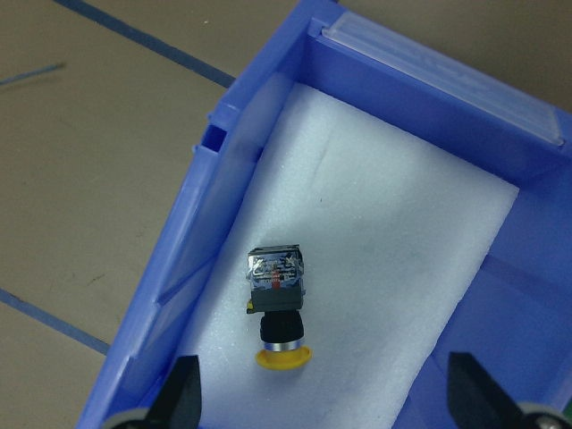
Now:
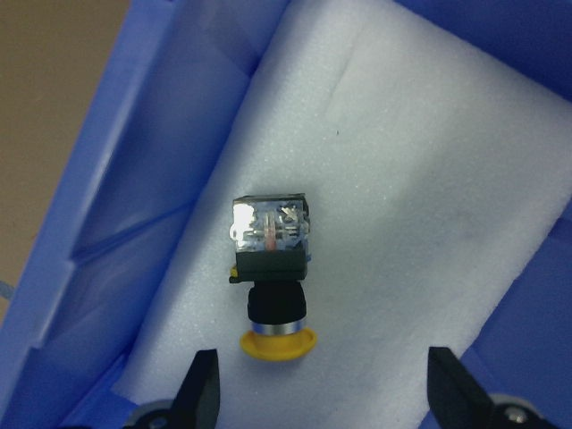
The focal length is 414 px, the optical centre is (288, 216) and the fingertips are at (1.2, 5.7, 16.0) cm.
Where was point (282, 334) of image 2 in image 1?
[287, 350]
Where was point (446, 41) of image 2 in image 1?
[394, 133]
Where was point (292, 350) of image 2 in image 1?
[294, 362]
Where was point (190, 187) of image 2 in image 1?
[215, 244]
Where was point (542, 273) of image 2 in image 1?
[476, 297]
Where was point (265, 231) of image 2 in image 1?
[272, 274]
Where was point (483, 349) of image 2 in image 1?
[439, 357]
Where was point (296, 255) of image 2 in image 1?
[294, 291]
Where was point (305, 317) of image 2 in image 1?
[303, 337]
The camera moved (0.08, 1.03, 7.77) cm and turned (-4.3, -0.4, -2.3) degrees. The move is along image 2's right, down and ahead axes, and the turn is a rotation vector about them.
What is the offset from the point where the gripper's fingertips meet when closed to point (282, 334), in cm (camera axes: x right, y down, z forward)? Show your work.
Match in image 1: (287, 350)
Lens distortion: small
Corrected for the turn = (287, 350) rotated by (4.3, 0.4, 2.3) degrees = (285, 316)
Shift in y = 316 − 334 = -18 px
Pixels from centre = 316 − 216 = 100 px
Depth = (focal length × move down − pixels from centre × move ahead) / shift = (414 × 1.03 − 100 × 7.77) / (-18) = (426.42 − 777) / (-18) = -350.58 / (-18) = 19.5 cm
Right of the camera = (x − centre x) × depth / focal length = (282 − 288) × 19.5 / 414 = -0.3 cm
Down from the camera = (y − centre y) × depth / focal length = (334 − 216) × 19.5 / 414 = 5.6 cm
From the fingertips = (right, down, depth) − fingertips = (-0.3, 5.6, 19.5) − (1.2, 5.7, 16.0) = (-1.5, -0.1, 3.5) cm
Between the fingers? no
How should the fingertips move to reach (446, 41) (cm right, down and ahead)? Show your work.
Match in image 1: (394, 133)
Lens distortion: small
Corrected for the turn = (394, 133) rotated by (4.3, 0.4, 2.3) degrees = (403, 104)
Shift in y = 104 − 41 = 63 px
Pixels from centre = 104 − 216 = -112 px
Depth = (focal length × move down − pixels from centre × move ahead) / shift = (414 × 1.03 − (-112) × 7.77) / 63 = (426.42 − (-870.24)) / 63 = 1296.66 / 63 = 20.6 cm
Right of the camera = (x − centre x) × depth / focal length = (446 − 288) × 20.6 / 414 = 7.9 cm
Down from the camera = (y − centre y) × depth / focal length = (41 − 216) × 20.6 / 414 = -8.7 cm
From the fingertips = (right, down, depth) − fingertips = (7.9, -8.7, 20.6) − (1.2, 5.7, 16.0) = (6.7, -14.4, 4.6) cm
Between the fingers? no
